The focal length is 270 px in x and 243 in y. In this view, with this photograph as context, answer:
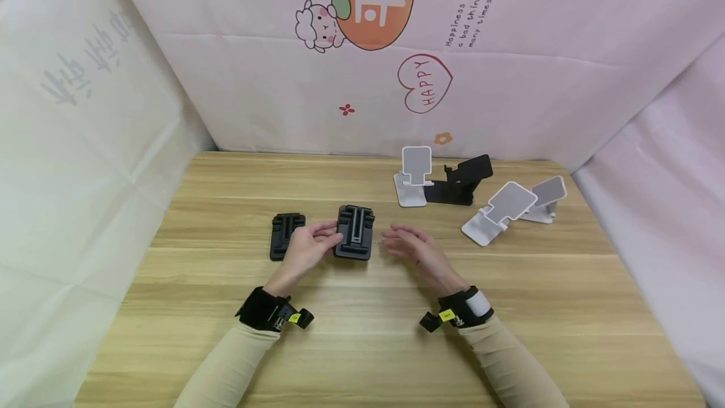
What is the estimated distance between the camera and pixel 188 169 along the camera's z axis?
69.3 cm

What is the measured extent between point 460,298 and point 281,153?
23.36 inches

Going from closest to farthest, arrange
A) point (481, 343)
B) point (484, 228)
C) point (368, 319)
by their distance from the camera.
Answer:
point (481, 343), point (368, 319), point (484, 228)

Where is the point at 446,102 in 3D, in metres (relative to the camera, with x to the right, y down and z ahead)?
(0.200, -0.247, 0.596)

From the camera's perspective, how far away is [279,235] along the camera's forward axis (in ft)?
1.859

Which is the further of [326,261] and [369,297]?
[326,261]

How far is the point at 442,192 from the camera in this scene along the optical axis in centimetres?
64.1

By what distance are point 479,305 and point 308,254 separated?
282 millimetres

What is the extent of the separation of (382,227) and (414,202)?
0.370 feet

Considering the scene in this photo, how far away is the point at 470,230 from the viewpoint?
0.606 m

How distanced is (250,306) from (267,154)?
1.595 feet

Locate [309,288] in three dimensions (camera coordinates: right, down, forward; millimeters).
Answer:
(-88, 184, 521)

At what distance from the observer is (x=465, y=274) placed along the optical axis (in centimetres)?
54.9

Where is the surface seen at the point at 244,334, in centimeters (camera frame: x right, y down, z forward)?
(-15.2, 20.0, 36.9)

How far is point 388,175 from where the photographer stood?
0.696 metres

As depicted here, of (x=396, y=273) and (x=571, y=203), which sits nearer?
(x=396, y=273)

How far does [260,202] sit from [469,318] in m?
0.488

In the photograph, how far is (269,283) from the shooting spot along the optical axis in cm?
40.8

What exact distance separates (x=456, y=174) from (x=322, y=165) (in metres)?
0.336

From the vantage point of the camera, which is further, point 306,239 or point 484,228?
point 484,228

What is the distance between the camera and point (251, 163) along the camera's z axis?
713 millimetres

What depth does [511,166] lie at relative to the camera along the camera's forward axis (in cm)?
75.1

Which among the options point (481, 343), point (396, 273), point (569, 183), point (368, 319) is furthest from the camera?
point (569, 183)
